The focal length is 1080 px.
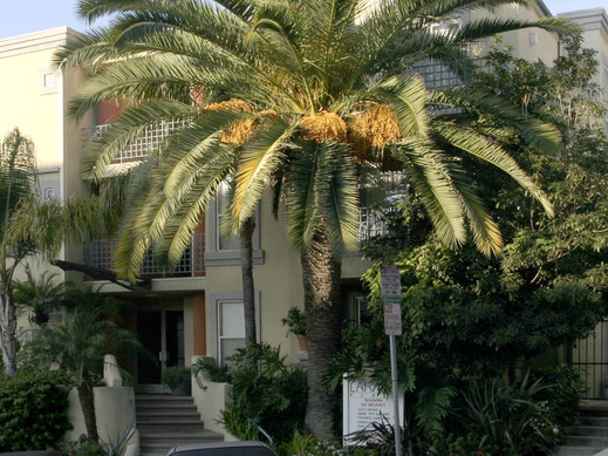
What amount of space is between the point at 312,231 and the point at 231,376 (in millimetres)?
6180

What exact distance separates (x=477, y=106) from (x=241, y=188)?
419 cm

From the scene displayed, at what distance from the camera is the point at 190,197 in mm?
16918

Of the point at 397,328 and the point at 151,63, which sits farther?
the point at 151,63

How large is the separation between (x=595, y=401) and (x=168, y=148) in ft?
30.4

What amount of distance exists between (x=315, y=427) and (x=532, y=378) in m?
3.68

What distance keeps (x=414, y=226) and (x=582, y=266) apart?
295 centimetres

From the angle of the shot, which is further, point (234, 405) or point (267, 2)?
point (234, 405)

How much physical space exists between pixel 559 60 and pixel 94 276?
1107 centimetres

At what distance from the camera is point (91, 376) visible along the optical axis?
2219cm

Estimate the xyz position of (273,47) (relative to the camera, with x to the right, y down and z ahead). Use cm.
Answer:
(-47, -280, 1674)

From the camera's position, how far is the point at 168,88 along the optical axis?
19095mm

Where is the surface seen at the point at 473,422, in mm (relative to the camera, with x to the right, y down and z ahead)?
(2640, 3030, 17155)

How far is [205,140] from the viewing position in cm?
1663

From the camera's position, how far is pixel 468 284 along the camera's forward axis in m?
17.4

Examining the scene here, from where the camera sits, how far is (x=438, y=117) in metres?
18.7

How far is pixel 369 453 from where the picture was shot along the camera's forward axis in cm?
1732

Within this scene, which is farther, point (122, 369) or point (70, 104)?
point (122, 369)

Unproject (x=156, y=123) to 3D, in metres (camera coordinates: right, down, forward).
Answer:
(-2.54, -1.79, 18.49)

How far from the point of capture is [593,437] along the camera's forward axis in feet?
58.0

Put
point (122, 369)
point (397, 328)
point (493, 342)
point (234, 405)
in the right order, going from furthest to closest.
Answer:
point (122, 369) → point (234, 405) → point (493, 342) → point (397, 328)

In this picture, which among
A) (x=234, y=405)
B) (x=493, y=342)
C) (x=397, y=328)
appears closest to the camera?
(x=397, y=328)

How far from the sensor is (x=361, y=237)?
72.3 feet
